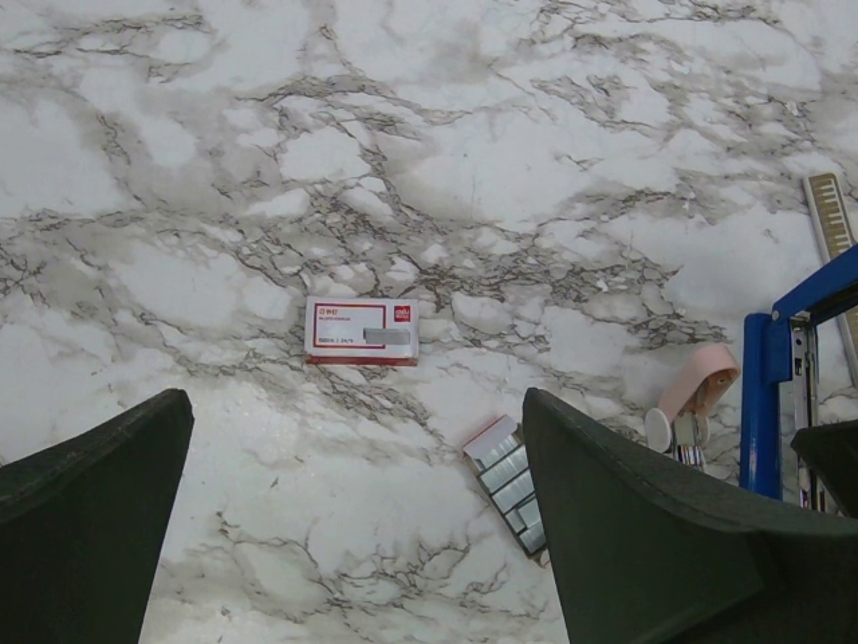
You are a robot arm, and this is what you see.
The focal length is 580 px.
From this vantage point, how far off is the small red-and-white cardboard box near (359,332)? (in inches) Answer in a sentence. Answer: Relative to the camera, the small red-and-white cardboard box near (359,332) sits at a depth of 13.6 inches.
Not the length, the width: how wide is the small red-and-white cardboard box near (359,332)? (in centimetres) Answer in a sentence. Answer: A grasp on the small red-and-white cardboard box near (359,332) requires a jaw opening of about 3.9 centimetres.
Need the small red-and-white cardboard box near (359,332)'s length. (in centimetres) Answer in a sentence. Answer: The overall length of the small red-and-white cardboard box near (359,332) works out to 6.6 centimetres.
